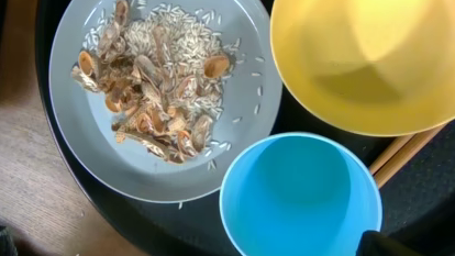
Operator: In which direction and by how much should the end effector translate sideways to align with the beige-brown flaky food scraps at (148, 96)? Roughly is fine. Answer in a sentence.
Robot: I'd say 3 centimeters left.
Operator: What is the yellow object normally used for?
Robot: It is a bowl, normally used for holding food.
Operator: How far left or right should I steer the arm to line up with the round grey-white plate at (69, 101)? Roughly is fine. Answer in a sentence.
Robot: It's 10 centimeters left.
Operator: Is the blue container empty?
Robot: Yes, it looks empty.
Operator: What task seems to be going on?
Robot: Dishes and food scraps seem to be being cleared up or sorted on a tray.
